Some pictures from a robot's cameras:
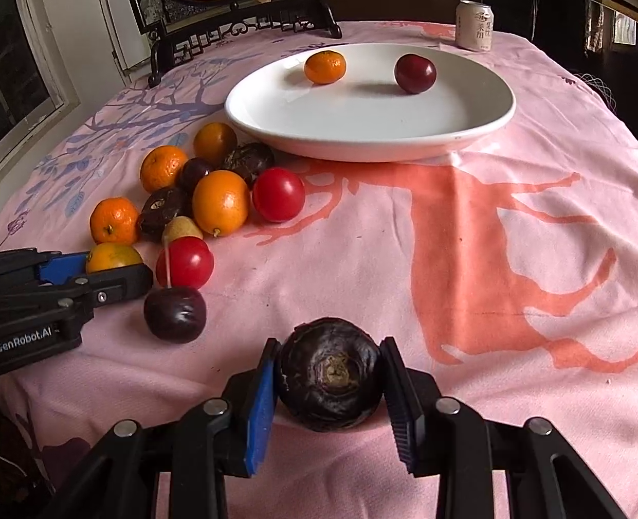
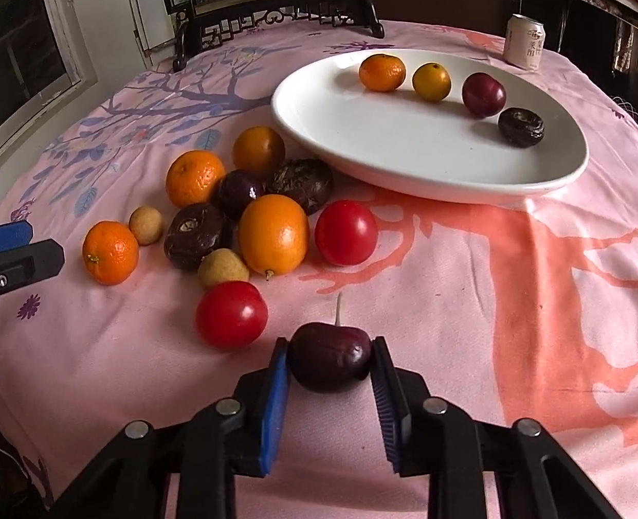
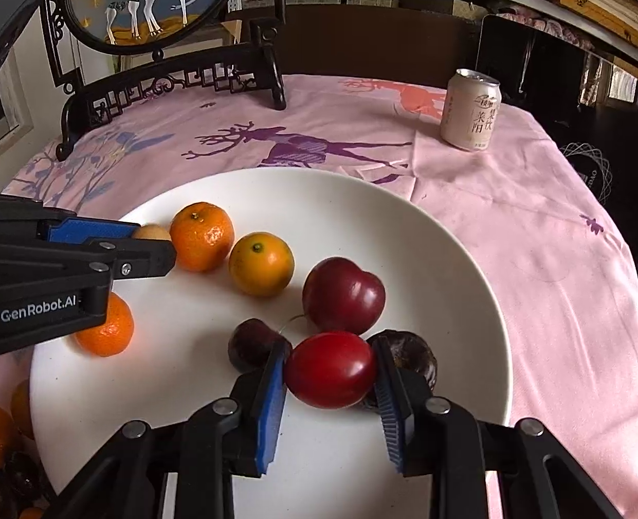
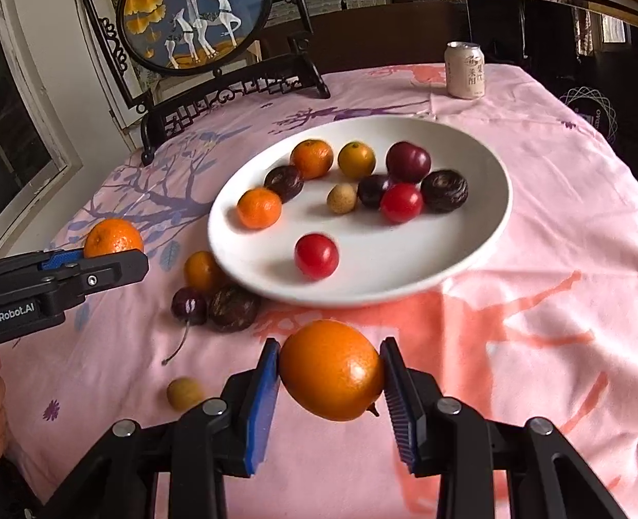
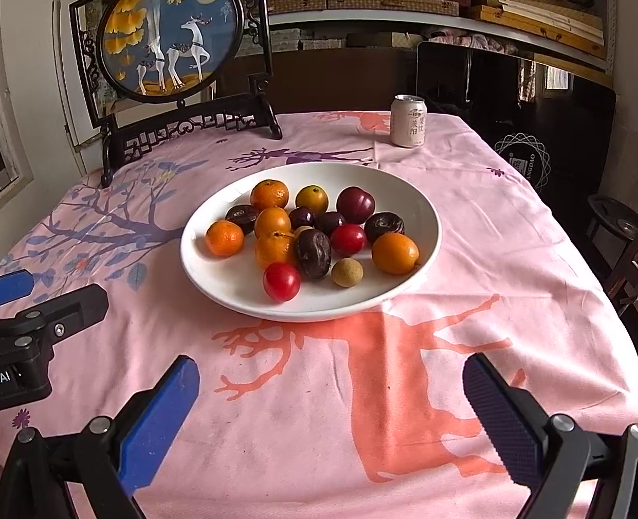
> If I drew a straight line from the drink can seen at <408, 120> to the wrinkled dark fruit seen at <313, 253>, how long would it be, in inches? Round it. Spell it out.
Fifteen inches.
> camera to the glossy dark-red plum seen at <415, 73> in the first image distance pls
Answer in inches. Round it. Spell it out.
Ten inches.
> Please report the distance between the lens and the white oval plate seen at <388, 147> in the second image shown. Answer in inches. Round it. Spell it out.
Eight inches.
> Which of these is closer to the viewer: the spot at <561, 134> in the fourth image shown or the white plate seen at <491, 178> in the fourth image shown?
The white plate seen at <491, 178> in the fourth image shown.
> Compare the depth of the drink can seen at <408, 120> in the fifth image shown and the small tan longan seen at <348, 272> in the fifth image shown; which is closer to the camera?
The small tan longan.
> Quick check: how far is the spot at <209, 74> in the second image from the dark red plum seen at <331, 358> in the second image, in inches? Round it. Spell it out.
Eighteen inches.
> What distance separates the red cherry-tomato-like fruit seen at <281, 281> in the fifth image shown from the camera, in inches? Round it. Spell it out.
Ten inches.
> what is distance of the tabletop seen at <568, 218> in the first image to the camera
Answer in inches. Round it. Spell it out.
Six inches.
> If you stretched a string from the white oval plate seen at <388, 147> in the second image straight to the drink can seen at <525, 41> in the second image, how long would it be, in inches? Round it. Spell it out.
Fifteen inches.
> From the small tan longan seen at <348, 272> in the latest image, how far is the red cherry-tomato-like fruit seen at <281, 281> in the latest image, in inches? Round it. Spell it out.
Two inches.
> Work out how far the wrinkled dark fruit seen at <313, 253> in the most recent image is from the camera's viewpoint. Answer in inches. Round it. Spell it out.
Ten inches.
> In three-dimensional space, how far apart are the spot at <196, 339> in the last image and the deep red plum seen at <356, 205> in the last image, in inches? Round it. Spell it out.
Eight inches.
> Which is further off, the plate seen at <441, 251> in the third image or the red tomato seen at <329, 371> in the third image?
The plate.
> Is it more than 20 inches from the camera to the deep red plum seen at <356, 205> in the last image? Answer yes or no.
No.
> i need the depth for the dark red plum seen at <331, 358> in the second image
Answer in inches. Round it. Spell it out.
Four inches.
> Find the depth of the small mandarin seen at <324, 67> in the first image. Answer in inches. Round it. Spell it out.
Eleven inches.
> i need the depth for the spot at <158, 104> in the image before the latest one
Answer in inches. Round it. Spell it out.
Twenty-one inches.
